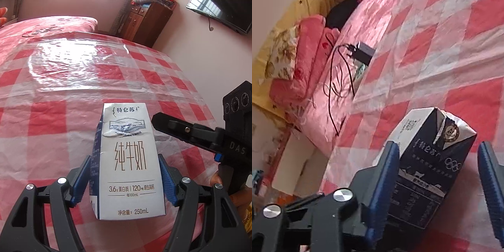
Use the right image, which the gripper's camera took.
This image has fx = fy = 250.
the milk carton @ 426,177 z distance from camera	5 inches
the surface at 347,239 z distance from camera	3 inches
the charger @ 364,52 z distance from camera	27 inches
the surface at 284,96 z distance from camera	72 inches
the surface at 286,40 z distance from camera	65 inches
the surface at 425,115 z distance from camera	6 inches
